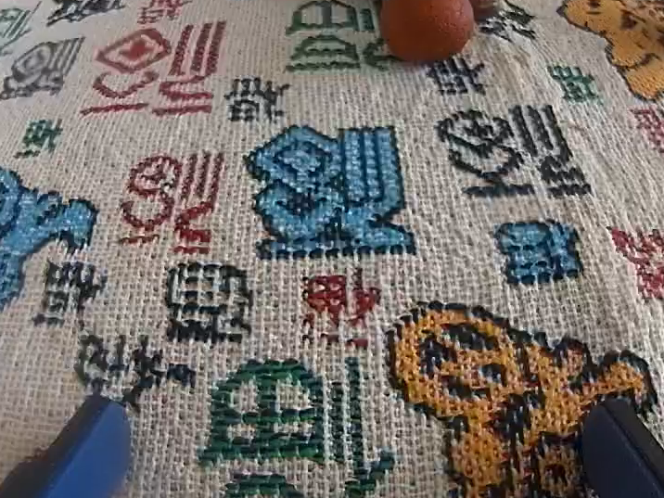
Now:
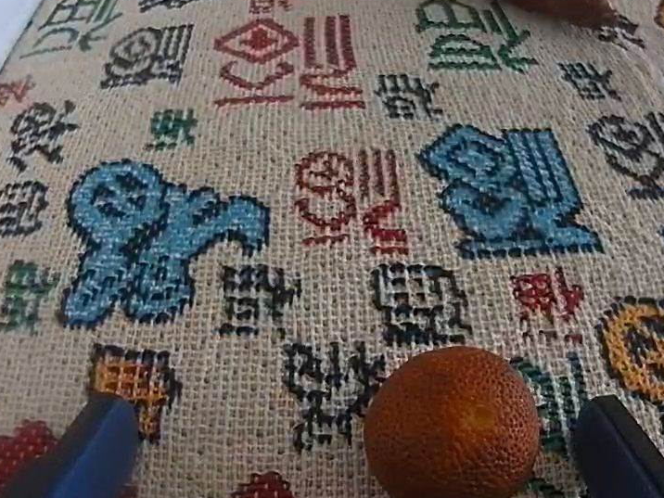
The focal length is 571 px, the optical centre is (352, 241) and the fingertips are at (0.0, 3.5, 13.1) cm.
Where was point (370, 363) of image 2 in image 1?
[150, 356]
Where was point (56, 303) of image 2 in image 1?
out of view
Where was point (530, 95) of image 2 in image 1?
[383, 93]
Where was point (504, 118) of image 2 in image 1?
[345, 117]
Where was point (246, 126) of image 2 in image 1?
[99, 133]
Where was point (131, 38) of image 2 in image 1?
[31, 52]
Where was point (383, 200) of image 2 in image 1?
[199, 202]
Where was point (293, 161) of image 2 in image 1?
[130, 166]
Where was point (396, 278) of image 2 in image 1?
[190, 277]
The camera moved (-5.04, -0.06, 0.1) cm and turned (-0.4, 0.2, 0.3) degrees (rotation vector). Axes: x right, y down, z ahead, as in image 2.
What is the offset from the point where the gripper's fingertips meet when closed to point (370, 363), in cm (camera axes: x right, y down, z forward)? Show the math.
Match in image 1: (150, 356)
Lens distortion: large, but it mostly cancels out here
Without the rotation = (150, 356) rotated by (0.4, -0.2, -0.3) degrees = (149, 353)
Parallax in x = 149 - 370 = -221 px
Pixels from centre = 149 - 352 = -203 px
Depth = (focal length * move right - pixels from centre * move ahead) / parallax = (571 * (-5.04) - (-203) * 0.1) / (-221) = (-2877.84 - (-20.3)) / (-221) = -2857.54 / (-221) = 12.9 cm
Right of the camera = (x - centre x) * depth / focal length = (370 - 352) * 12.9 / 571 = 0.4 cm
Down from the camera = (y - centre y) * depth / focal length = (363 - 241) * 12.9 / 571 = 2.8 cm
Offset = (right, down, depth) - fingertips = (0.4, 2.8, 12.9) - (0.0, 3.5, 13.1) = (0.4, -0.7, -0.2) cm
If I closed now, would that point be between the fingertips? yes
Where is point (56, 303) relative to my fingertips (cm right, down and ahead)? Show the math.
Match in image 1: out of view, so can't triangulate
Depth: about 13.0 cm
Right of the camera: about -7.5 cm
Down from the camera: about 1.6 cm
Offset = (right, down, depth) - fingertips = (-7.5, 1.6, 13.0) - (0.0, 3.5, 13.1) = (-7.5, -1.9, -0.1) cm
If I closed now, would that point be between the fingertips? no
